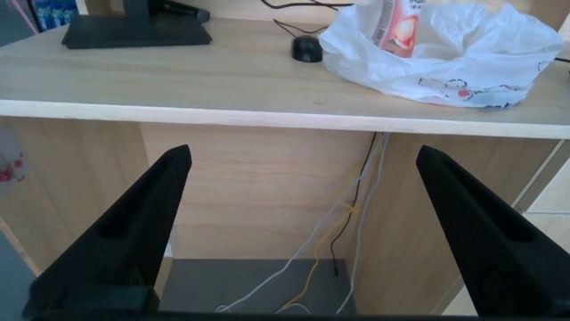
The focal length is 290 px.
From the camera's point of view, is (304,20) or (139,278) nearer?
(139,278)

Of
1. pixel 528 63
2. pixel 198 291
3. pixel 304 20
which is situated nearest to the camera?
pixel 528 63

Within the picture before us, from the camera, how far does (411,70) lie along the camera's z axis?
0.314 metres

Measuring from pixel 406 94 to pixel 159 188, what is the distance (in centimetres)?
35.0

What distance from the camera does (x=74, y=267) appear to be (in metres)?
0.069

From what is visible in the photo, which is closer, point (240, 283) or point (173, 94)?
point (173, 94)

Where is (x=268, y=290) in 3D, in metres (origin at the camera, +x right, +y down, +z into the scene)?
(-0.070, 0.482, 1.152)

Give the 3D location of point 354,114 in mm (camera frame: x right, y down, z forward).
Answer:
(78, -61, 329)

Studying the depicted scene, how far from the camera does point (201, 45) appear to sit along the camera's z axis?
51.0 centimetres

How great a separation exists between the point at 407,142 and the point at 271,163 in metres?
0.417

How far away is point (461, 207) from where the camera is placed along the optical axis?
0.323ft

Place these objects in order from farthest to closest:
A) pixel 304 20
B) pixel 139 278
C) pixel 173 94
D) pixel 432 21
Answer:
pixel 304 20 > pixel 432 21 > pixel 173 94 > pixel 139 278

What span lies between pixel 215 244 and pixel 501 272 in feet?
3.995

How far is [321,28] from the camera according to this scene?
2.216ft

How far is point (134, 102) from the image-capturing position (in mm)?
312

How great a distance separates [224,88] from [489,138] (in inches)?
17.86

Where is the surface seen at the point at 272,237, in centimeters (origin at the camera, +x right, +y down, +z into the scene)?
(-5.7, 28.1, 118.0)

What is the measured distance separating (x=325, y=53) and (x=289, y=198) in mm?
672

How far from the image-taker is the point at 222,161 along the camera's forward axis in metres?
0.938

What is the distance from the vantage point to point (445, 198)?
0.358 ft

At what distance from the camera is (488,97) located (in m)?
0.367

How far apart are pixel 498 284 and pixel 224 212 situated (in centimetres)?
105.5
